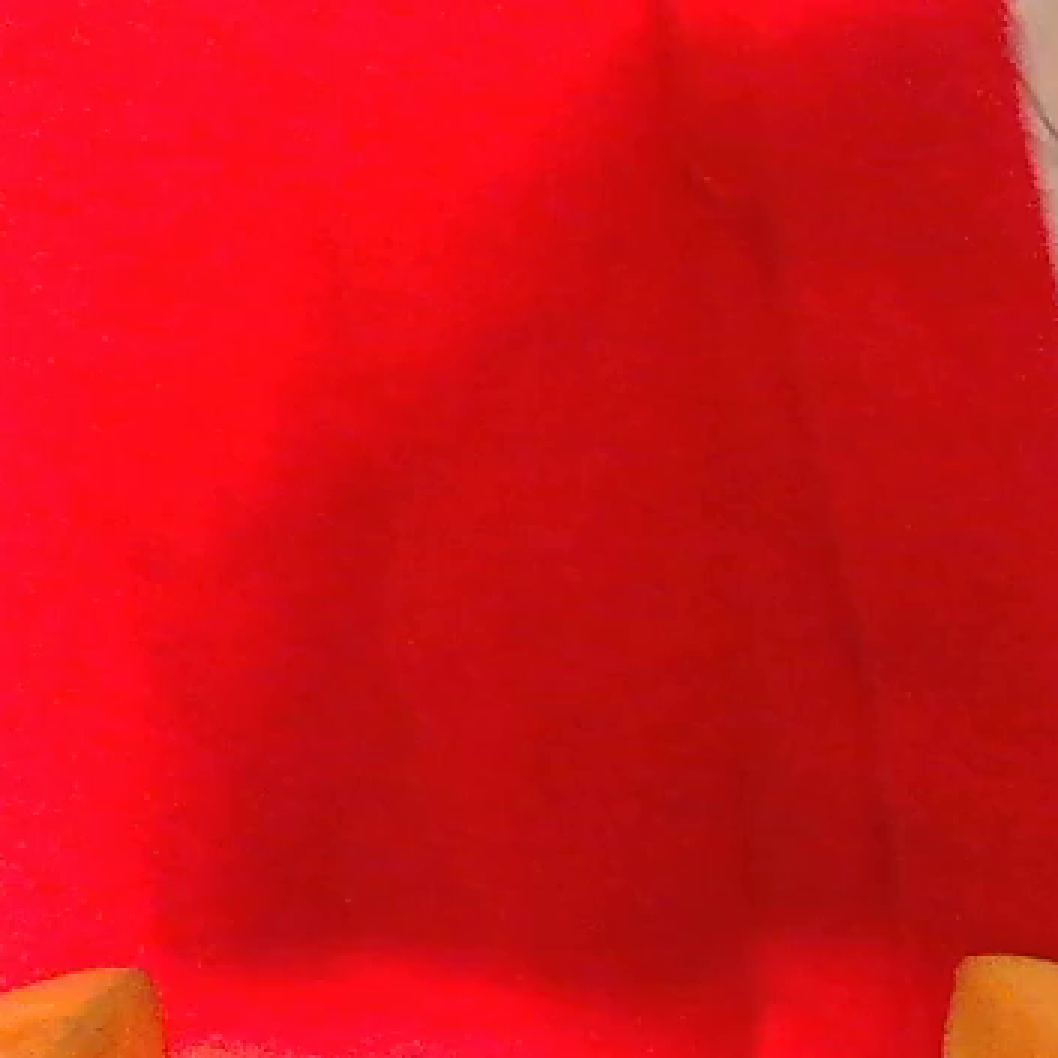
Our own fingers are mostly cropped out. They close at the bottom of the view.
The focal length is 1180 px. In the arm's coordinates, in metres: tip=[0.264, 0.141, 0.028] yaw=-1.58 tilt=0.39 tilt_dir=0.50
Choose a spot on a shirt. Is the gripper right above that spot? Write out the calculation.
Shirt: pixel (325, 397)
Spot straight below the gripper: (578, 963)
Offset right in the picture ~ -0.021 m
Offset up in the picture ~ 0.050 m
Picture right, in the arm's axes = (cos(yaw), sin(yaw)) = (cos(-1.58), sin(-1.58)) = (-0.009, -1.000)
Picture up, in the arm's axes = (-sin(yaw), cos(yaw)) = (1.000, -0.009)
Move = offset right * picture right + offset up * picture up = -0.021 * (-0.009, -1.000) + 0.050 * (1.000, -0.009) = (0.050, 0.021) m
New position = tip + move = (0.264, 0.141) + (0.050, 0.021) = (0.314, 0.162) m
Length of the move = sqrt(0.050**2 + 0.021**2) = 0.054 m
Lined up (within 0.02 m)? 0.054 >= 0.02, so no
